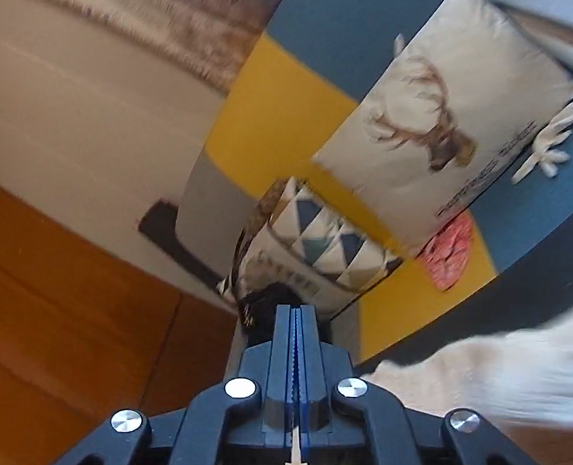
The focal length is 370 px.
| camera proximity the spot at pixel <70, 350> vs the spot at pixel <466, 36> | spot at pixel <466, 36> |
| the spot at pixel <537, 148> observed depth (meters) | 0.533 |
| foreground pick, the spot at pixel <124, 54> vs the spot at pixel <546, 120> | spot at pixel <546, 120> |
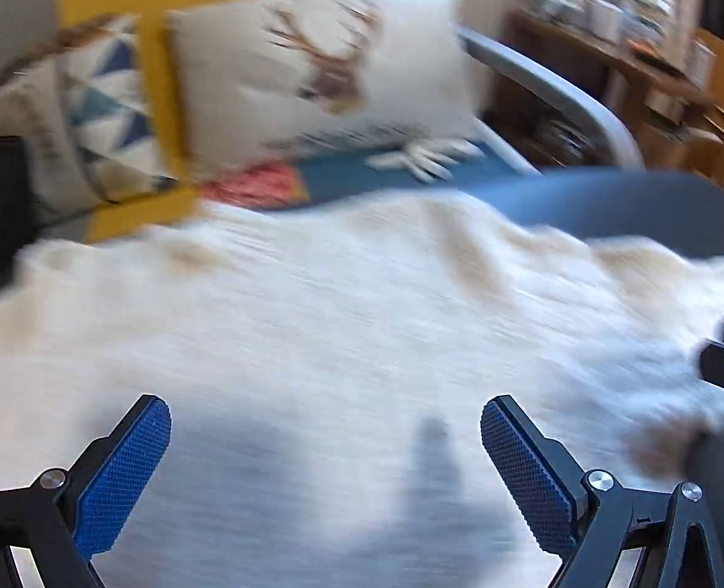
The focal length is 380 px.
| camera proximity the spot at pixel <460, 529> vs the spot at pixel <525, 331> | spot at pixel <460, 529> |
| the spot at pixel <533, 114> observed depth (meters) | 1.053 |
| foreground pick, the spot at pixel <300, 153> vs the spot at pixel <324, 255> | spot at pixel <324, 255> |
